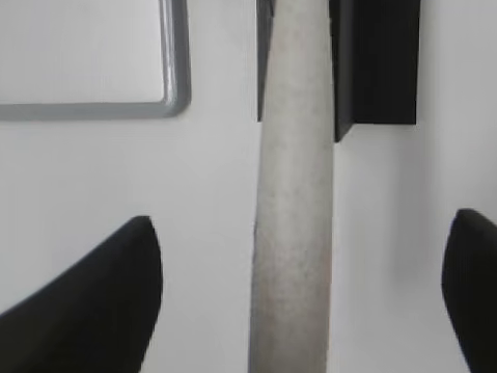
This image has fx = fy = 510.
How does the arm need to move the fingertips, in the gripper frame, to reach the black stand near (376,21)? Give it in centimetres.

right by 3.6 / up by 2.9 / forward by 14.1

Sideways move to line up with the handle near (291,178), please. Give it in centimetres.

left by 0.3

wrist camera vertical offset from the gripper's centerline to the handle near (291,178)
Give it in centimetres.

up by 2.2

